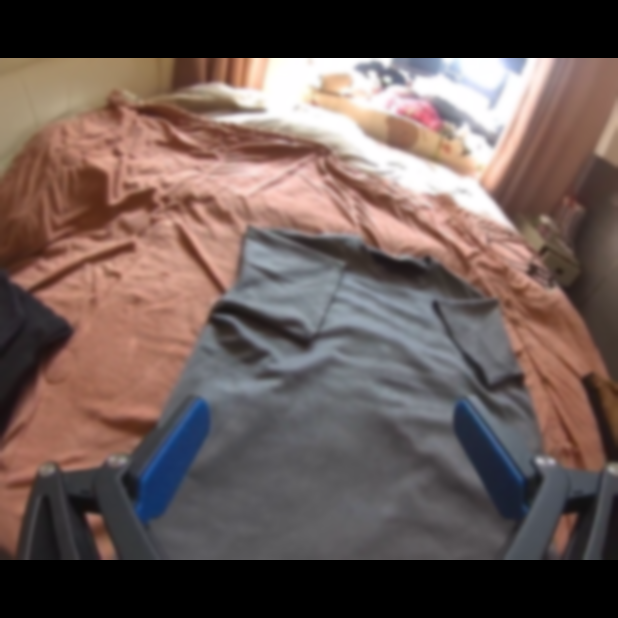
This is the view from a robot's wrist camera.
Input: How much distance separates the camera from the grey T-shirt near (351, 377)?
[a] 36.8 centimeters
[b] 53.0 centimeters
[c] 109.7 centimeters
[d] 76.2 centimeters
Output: [a] 36.8 centimeters
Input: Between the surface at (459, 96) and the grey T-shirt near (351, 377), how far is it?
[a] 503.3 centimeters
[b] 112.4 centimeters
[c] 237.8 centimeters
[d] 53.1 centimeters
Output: [c] 237.8 centimeters
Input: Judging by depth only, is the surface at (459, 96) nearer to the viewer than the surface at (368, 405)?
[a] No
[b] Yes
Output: [a] No
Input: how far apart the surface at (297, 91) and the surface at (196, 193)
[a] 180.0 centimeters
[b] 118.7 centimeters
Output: [b] 118.7 centimeters
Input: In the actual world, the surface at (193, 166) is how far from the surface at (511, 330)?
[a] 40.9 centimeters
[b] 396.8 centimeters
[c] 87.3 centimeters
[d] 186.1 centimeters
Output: [c] 87.3 centimeters
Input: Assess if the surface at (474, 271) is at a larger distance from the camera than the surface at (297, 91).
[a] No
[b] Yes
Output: [a] No
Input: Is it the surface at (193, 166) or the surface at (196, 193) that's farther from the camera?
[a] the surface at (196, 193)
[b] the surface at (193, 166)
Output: [b] the surface at (193, 166)
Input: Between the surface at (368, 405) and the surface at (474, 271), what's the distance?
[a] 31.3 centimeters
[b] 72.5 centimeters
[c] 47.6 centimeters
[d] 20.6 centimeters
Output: [c] 47.6 centimeters
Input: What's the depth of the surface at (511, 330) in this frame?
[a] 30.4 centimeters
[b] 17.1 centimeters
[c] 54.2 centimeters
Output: [c] 54.2 centimeters
